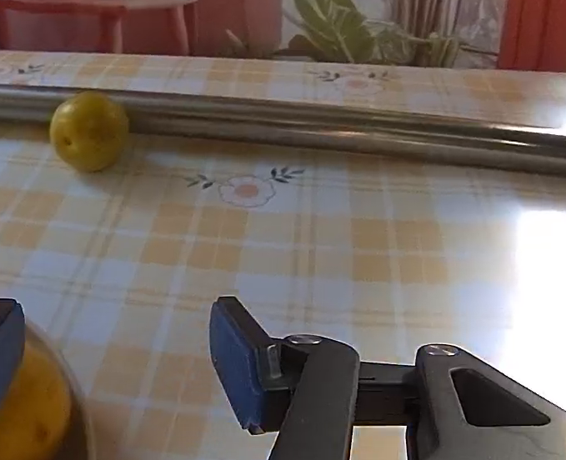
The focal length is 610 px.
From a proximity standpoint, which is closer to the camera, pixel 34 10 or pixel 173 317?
pixel 173 317

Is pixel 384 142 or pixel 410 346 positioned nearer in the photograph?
pixel 410 346

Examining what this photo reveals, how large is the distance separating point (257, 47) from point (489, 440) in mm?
775

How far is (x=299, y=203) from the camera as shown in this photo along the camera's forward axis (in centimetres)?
35.2

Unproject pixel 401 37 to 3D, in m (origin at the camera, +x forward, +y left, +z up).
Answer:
(0.751, -0.157, 0.234)

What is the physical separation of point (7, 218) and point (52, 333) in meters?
0.094

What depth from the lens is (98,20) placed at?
788mm

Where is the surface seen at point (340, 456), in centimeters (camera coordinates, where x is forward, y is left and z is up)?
(7.2, -0.8, -2.7)

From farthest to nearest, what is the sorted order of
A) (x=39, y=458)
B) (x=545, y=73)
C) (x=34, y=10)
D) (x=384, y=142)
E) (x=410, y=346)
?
(x=34, y=10)
(x=545, y=73)
(x=384, y=142)
(x=410, y=346)
(x=39, y=458)

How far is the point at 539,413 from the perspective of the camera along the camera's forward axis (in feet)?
0.265

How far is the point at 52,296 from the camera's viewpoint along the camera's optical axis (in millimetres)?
282

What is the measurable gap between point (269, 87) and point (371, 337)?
0.816ft

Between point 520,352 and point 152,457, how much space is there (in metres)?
0.167

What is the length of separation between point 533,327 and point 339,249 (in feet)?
0.356

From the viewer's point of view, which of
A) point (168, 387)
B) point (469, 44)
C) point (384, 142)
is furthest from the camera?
point (469, 44)

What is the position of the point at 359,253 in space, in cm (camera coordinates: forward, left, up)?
(32.0, -4.0, -1.2)

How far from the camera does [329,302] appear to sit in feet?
0.961

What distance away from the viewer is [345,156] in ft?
1.277

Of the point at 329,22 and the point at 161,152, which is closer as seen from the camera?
the point at 161,152

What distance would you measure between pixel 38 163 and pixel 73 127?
0.150ft

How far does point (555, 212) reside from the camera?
0.351 m

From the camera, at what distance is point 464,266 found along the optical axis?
0.314 meters

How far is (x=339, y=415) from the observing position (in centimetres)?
8.0
